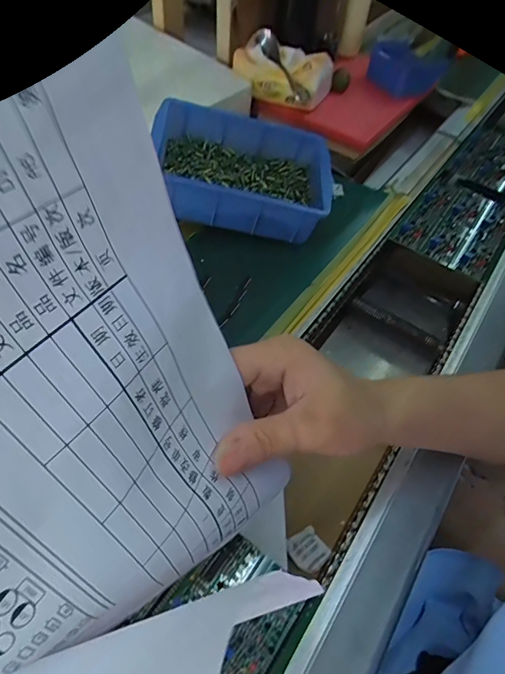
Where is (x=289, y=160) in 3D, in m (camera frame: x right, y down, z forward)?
(0.047, -0.224, 0.544)

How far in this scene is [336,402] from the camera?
211 millimetres

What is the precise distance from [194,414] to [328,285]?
0.301m

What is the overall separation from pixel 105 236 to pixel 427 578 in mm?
457

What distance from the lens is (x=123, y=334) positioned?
151 mm

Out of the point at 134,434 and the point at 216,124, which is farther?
the point at 216,124

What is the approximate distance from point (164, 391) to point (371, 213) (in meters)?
0.464

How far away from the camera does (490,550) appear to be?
0.817m

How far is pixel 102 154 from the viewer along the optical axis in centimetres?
13.5

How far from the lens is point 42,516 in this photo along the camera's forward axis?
5.21 inches

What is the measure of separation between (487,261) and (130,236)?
502mm

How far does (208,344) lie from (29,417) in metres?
0.080

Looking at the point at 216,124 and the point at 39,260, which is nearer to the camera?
the point at 39,260

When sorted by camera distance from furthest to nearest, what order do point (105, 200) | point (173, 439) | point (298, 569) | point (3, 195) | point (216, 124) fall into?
point (216, 124), point (298, 569), point (173, 439), point (105, 200), point (3, 195)

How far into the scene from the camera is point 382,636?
0.286 meters

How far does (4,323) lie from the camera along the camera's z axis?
0.122 meters

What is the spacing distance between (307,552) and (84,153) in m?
0.389

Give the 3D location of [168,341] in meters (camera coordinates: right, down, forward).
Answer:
(-0.033, 0.002, 0.169)

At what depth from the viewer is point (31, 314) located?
0.419 ft

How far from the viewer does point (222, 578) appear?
11.85 inches

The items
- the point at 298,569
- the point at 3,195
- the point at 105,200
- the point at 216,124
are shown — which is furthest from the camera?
the point at 216,124

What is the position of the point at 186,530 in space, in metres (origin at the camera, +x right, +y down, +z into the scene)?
(-0.028, 0.082, 0.181)

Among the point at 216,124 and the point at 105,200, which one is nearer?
the point at 105,200
